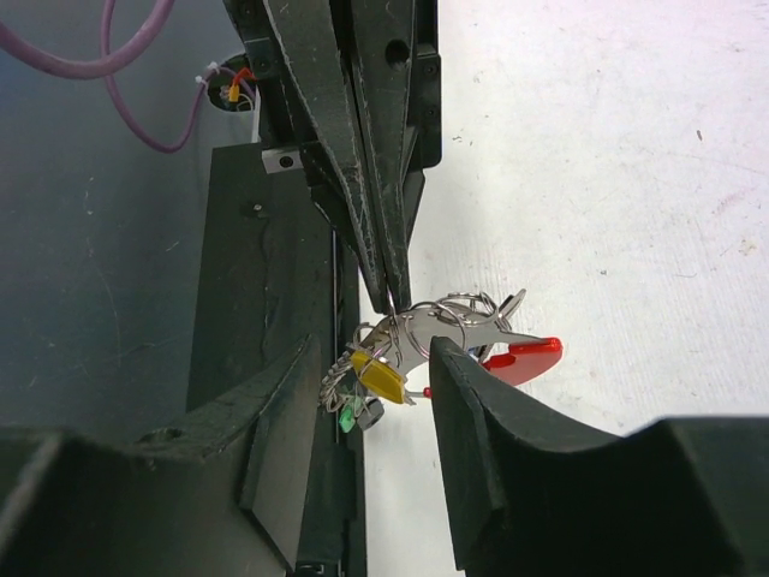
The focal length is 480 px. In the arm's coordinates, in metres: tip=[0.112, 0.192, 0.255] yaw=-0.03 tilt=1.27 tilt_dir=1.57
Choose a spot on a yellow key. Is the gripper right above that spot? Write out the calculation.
Yellow key: pixel (380, 378)
Where the gripper would land: (376, 356)
Error right in the image ≈ 0.001 m
Error up in the image ≈ -0.007 m
Image right, in the arm's axes = (cos(yaw), sin(yaw)) = (cos(-0.03), sin(-0.03)) = (1.000, -0.030)
Image up, in the arm's axes = (-sin(yaw), cos(yaw)) = (0.030, 1.000)
Move = error right * image right + error up * image up = 0.001 * (1.000, -0.030) + (-0.007) * (0.030, 1.000) = (0.001, -0.007) m
New position = tip + move = (0.112, 0.192) + (0.001, -0.007) = (0.113, 0.185) m
Length of the move = sqrt(0.001^2 + (-0.007)^2) = 0.007 m
Lined up (within 0.02 m)? 0.007 < 0.02, so yes
